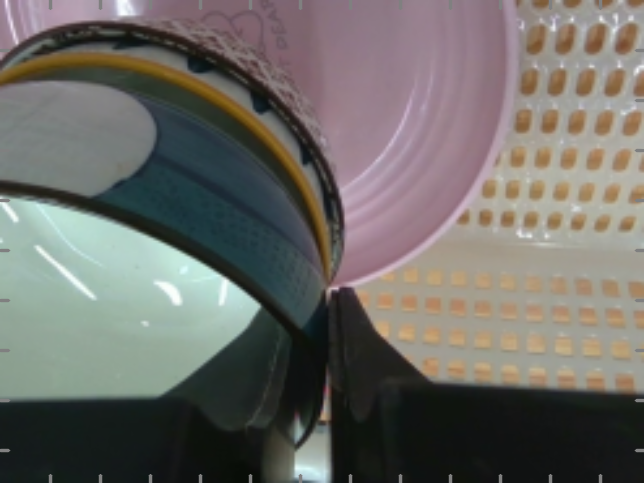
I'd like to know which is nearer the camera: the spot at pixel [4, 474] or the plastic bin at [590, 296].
The spot at pixel [4, 474].
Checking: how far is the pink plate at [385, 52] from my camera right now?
199 mm.
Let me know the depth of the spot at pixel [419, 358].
230 mm.
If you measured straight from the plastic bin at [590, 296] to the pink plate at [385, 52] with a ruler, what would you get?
134 mm.
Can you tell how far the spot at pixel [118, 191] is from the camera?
87 mm.
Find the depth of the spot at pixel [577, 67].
192 mm.
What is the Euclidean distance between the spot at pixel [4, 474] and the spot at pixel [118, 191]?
62 mm.
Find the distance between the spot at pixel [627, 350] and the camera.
220 mm.
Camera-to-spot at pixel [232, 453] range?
47 mm.
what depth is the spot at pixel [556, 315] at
233 mm.
